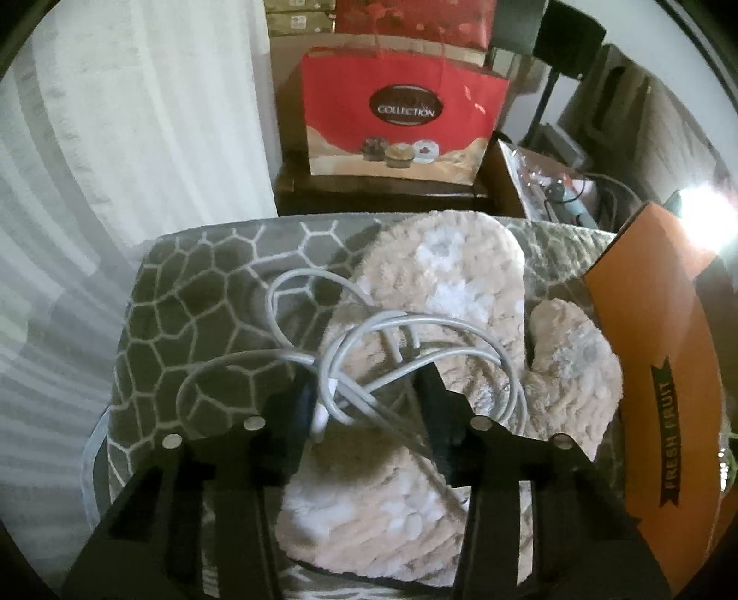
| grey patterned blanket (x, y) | (x=185, y=296) |
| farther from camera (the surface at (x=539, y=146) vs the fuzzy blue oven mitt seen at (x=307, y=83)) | Not found |
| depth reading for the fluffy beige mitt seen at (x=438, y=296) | 134 mm |
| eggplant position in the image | Eggplant not found |
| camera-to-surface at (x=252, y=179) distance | 340 mm |
